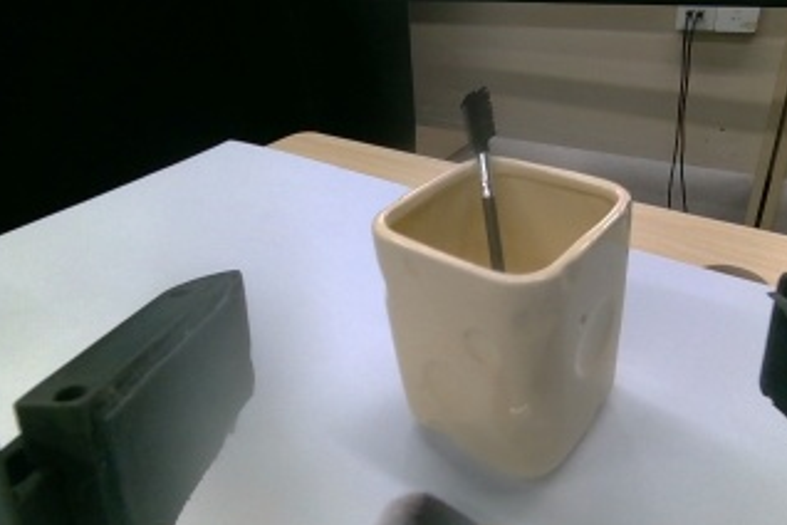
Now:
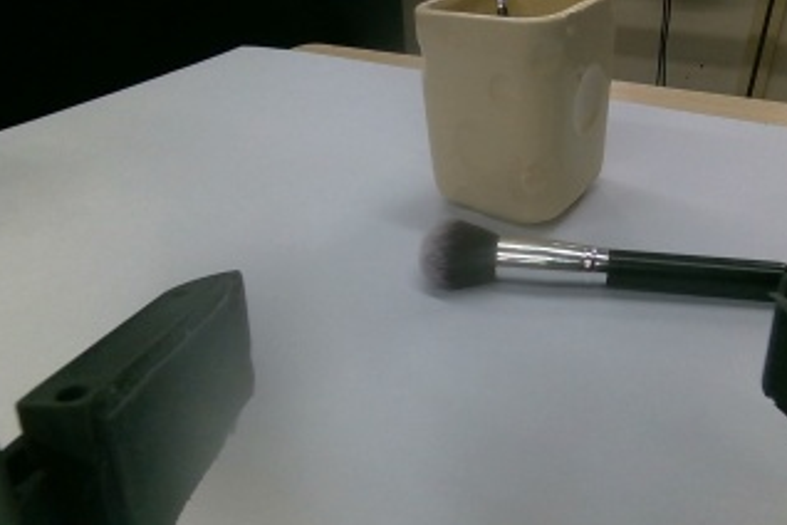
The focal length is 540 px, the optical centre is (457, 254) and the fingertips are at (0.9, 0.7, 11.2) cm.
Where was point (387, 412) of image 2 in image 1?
out of view
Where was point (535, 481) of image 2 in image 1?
out of view
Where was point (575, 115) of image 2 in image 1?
[576, 362]
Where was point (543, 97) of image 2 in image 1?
[533, 360]
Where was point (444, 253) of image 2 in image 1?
out of view
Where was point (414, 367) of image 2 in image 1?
out of view
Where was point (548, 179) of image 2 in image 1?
[540, 440]
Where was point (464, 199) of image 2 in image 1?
[440, 430]
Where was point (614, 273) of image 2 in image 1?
out of view
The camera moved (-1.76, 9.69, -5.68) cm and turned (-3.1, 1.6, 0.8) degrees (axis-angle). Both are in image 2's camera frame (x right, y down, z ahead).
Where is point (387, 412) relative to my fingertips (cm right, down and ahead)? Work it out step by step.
Match in image 1: out of view, so can't triangulate
Depth by eye ≈ 20.1 cm
Right of the camera = (x - centre x) · depth / focal length = (387 - 457) · 20.1 / 540 = -2.6 cm
Down from the camera = (y - centre y) · depth / focal length = (412 - 254) · 20.1 / 540 = 5.9 cm
Offset = (right, down, depth) - fingertips = (-2.6, 5.9, 20.1) - (0.9, 0.7, 11.2) = (-3.5, 5.2, 8.9) cm
Is that point where the fingertips would close? no
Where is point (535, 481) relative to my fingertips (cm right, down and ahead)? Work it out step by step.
Match in image 1: out of view, so can't triangulate
Depth by eye ≈ 17.4 cm
Right of the camera = (x - centre x) · depth / focal length = (535 - 457) · 17.4 / 540 = 2.5 cm
Down from the camera = (y - centre y) · depth / focal length = (481 - 254) · 17.4 / 540 = 7.3 cm
Offset = (right, down, depth) - fingertips = (2.5, 7.3, 17.4) - (0.9, 0.7, 11.2) = (1.6, 6.6, 6.2) cm
Is that point where the fingertips would close? no
